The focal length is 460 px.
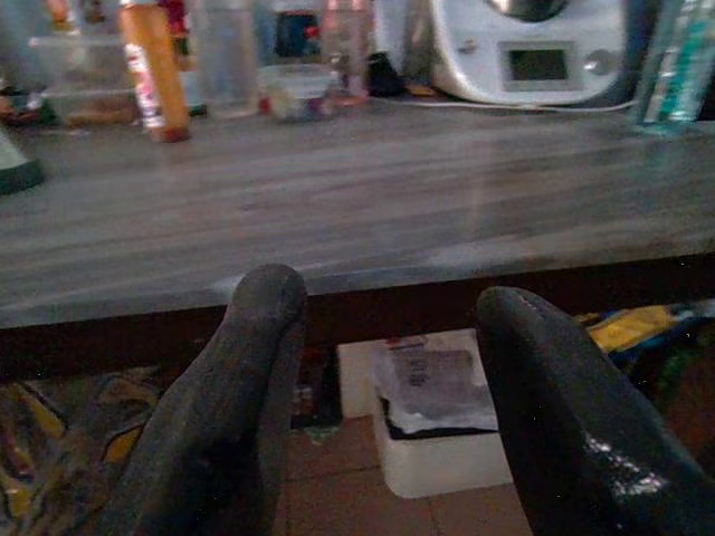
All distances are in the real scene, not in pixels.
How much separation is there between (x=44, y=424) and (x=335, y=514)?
0.530m

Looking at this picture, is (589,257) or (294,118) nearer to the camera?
(589,257)

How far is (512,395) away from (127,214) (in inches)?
14.11

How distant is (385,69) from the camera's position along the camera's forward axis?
75.0 cm

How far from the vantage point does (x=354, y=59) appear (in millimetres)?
711

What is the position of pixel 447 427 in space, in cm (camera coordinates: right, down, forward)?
(14.4, 26.6, 75.1)

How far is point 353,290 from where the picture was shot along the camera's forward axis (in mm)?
277

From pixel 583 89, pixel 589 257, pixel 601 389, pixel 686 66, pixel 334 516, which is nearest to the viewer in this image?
pixel 601 389

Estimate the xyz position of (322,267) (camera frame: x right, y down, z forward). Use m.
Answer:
(-0.025, 0.000, 0.291)

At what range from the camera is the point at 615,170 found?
407 mm

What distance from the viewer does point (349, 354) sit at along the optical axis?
36.26 inches

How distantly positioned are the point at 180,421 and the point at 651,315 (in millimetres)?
871

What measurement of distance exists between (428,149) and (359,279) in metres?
0.239

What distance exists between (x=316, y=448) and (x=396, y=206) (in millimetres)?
747

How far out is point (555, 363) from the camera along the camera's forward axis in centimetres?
7.0

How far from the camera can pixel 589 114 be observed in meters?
0.556

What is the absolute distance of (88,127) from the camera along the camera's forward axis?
58.8 centimetres

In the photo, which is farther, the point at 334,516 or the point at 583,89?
the point at 334,516

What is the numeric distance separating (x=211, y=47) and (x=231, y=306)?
658 millimetres

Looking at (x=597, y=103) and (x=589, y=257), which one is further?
(x=597, y=103)

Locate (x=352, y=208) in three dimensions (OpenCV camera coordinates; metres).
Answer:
(-0.007, -0.047, 0.358)

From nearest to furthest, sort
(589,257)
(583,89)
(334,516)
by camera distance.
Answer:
(589,257), (583,89), (334,516)

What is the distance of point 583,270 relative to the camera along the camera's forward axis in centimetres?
30.1
